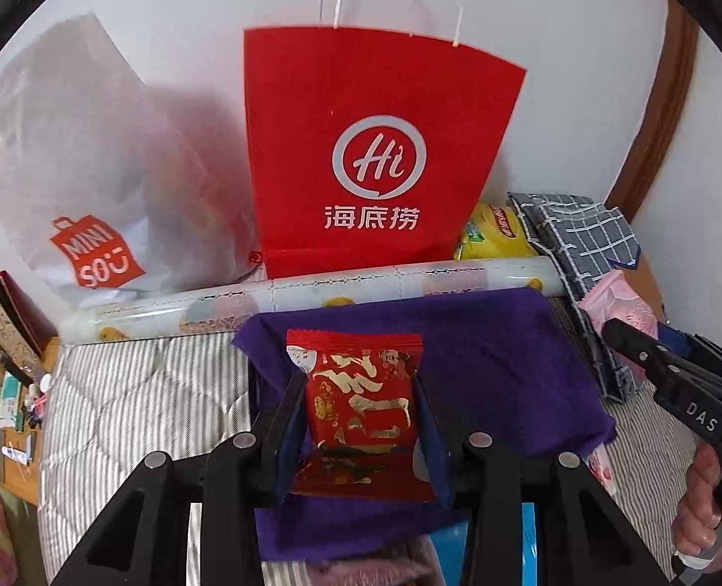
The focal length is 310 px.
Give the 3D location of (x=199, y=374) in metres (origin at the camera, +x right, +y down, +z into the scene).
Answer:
(-0.156, 0.077, 0.259)

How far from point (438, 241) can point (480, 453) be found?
0.948 feet

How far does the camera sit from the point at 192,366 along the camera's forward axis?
0.263 m

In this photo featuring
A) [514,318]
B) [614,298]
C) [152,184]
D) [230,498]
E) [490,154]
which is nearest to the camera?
[230,498]

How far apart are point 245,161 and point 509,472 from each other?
362 mm

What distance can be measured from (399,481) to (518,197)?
1.484 feet

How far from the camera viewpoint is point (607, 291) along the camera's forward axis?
14.9cm

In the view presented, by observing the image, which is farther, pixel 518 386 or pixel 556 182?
pixel 556 182

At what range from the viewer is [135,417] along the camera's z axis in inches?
8.48

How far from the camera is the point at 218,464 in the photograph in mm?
61

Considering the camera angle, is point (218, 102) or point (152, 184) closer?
point (152, 184)

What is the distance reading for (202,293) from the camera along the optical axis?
0.262 meters

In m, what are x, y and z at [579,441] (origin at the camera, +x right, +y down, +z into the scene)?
(0.223, 0.149, 0.225)

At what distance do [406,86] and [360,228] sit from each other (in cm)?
14.9

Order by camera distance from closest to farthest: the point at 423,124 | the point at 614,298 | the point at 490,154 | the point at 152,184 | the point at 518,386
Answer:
the point at 614,298 → the point at 152,184 → the point at 423,124 → the point at 490,154 → the point at 518,386

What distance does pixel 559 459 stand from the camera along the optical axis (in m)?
0.060

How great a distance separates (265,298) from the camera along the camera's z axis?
27.0cm

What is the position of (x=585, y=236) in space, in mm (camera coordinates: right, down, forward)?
(359, -94, 390)

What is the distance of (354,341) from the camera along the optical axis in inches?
4.39

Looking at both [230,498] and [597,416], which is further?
[597,416]

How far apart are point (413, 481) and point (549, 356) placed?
27.6 centimetres

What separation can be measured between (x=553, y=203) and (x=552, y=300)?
153 millimetres

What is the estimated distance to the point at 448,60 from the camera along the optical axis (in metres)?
0.179
